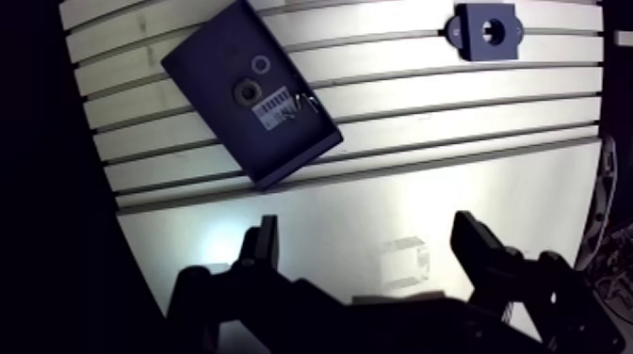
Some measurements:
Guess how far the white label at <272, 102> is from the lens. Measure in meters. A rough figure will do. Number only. 0.44
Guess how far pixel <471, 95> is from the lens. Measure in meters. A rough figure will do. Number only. 0.44
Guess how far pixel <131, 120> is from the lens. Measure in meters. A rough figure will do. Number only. 0.45
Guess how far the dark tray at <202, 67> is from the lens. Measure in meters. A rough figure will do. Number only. 0.42
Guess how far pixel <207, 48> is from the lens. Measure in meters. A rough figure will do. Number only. 0.41
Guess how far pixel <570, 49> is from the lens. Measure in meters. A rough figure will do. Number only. 0.40
